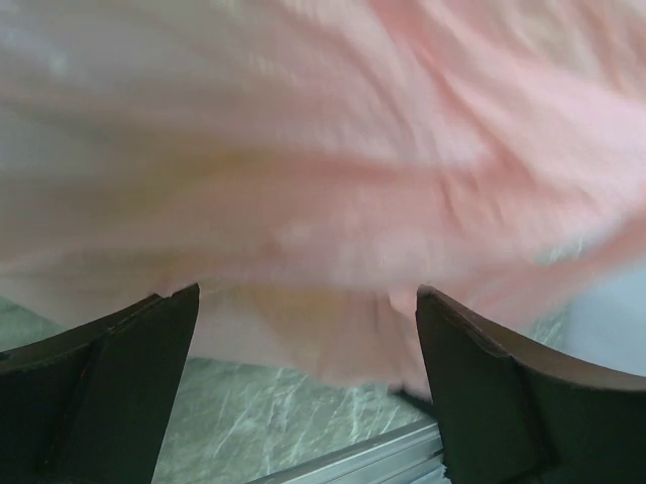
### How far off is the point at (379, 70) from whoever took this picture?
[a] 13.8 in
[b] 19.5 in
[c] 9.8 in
c

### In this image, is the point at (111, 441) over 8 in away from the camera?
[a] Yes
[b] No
b

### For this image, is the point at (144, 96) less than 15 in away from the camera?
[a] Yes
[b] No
a

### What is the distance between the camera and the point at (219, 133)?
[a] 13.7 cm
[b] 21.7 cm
b

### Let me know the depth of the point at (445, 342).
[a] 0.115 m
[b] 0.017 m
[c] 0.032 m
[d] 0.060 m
a

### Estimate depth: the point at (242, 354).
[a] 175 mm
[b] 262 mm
b

